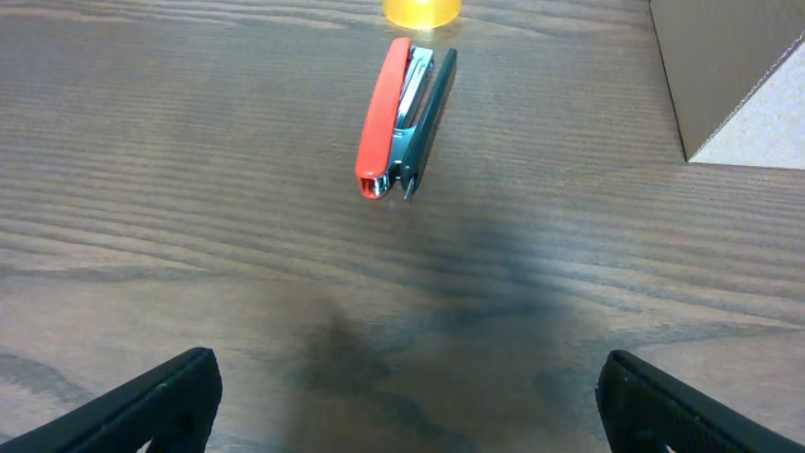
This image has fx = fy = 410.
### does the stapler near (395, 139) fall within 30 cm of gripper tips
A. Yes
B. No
A

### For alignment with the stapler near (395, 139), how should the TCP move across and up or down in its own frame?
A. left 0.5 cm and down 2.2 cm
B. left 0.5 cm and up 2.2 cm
B

